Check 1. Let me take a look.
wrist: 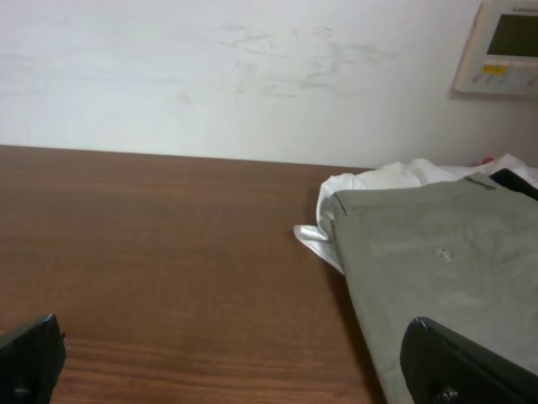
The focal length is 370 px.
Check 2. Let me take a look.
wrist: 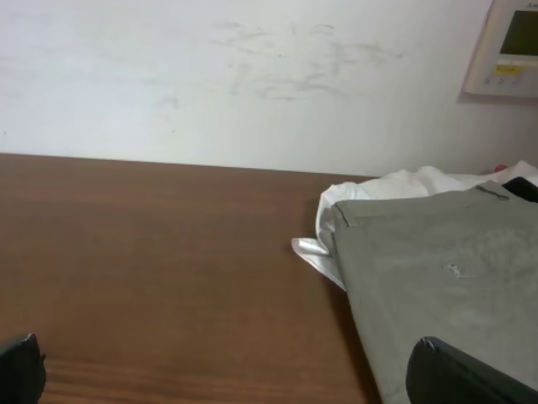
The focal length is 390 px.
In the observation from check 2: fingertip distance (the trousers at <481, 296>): 35 centimetres.
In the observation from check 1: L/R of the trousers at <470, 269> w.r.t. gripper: Right.
